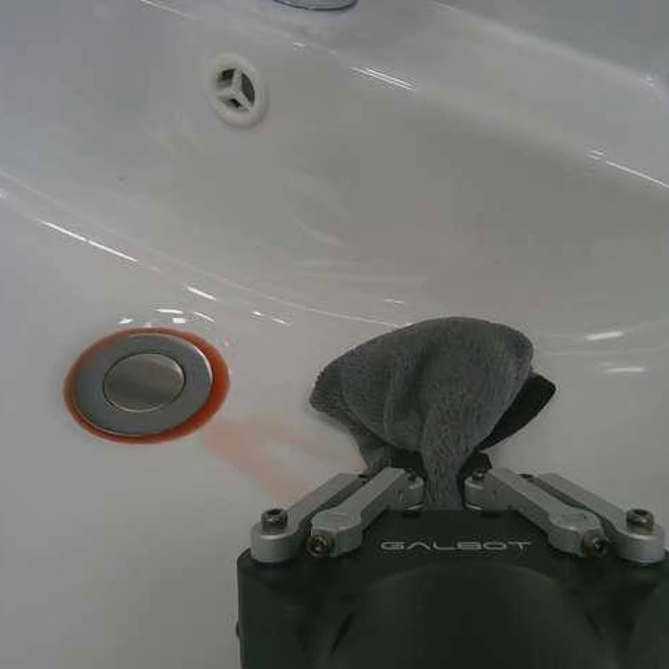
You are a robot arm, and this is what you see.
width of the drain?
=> Around 7.1 centimetres
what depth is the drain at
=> Around 25.1 centimetres
